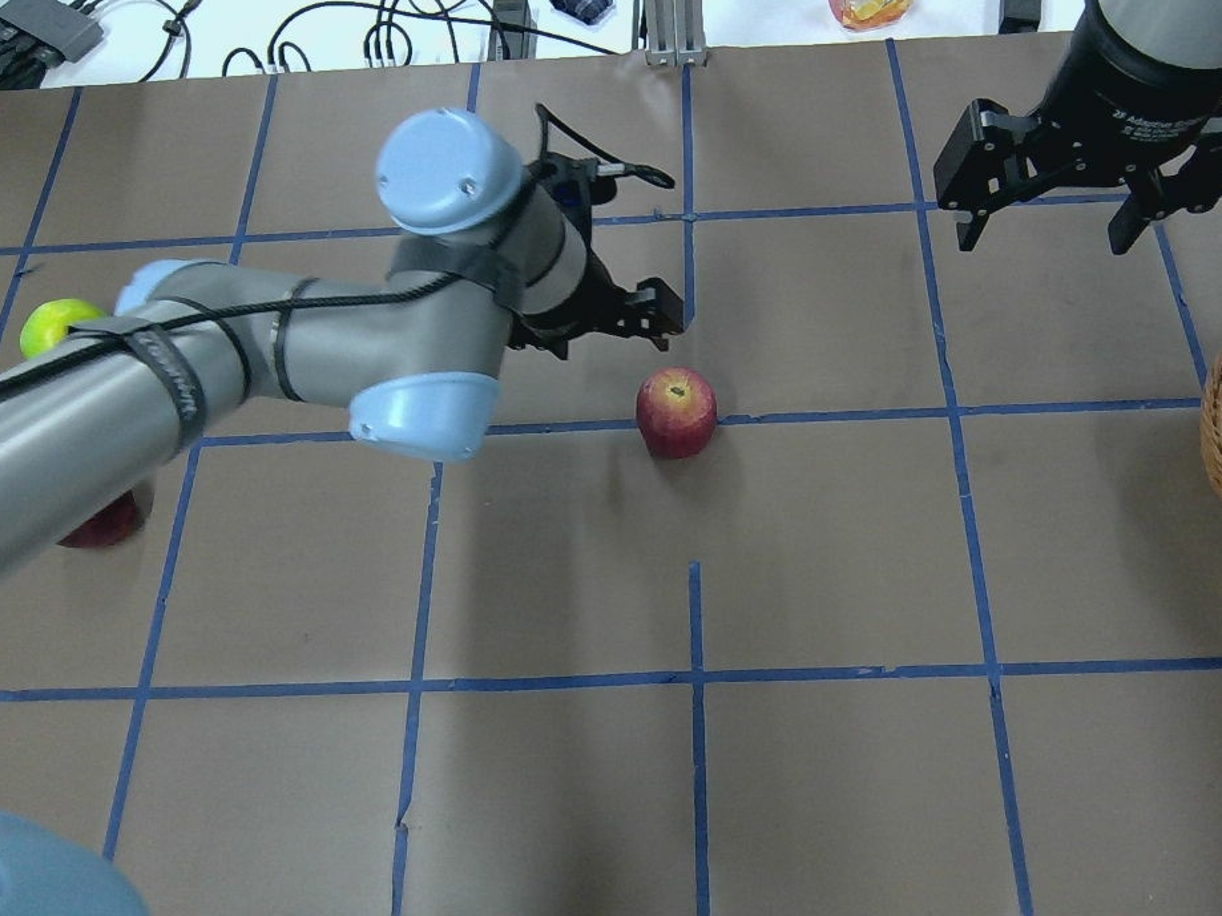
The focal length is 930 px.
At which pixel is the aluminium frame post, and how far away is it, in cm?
(668, 21), 100.8 cm
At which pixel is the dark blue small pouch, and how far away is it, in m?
(581, 0), 1.203 m
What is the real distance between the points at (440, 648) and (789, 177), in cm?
59.4
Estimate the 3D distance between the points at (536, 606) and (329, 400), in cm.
34.1
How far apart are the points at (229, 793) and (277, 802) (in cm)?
4.2
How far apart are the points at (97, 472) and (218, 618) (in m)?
0.460
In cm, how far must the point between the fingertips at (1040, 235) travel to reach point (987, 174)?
6.5
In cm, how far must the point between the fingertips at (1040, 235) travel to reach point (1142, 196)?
7.2
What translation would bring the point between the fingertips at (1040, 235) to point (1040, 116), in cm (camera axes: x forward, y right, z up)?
-9.9, -4.0, 3.8
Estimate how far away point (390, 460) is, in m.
0.887
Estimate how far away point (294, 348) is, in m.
0.518
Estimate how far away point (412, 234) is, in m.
0.524
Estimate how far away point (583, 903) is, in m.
0.719
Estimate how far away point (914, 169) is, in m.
0.989
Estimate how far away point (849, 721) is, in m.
0.766
